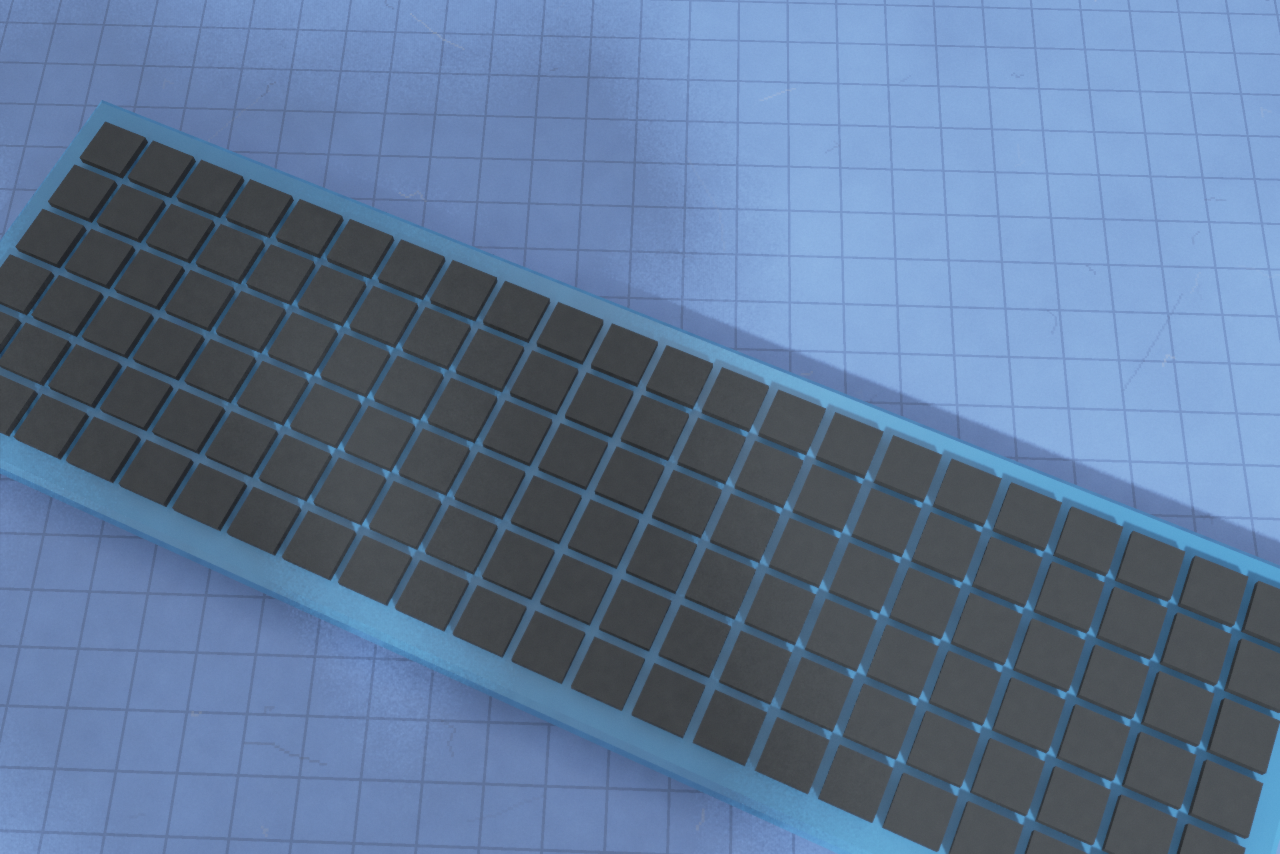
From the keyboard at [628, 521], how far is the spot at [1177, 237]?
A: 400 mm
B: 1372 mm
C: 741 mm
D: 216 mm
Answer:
D
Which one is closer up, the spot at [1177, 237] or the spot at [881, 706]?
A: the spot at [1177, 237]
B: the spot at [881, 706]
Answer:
B
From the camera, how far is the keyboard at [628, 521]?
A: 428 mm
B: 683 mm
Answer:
A
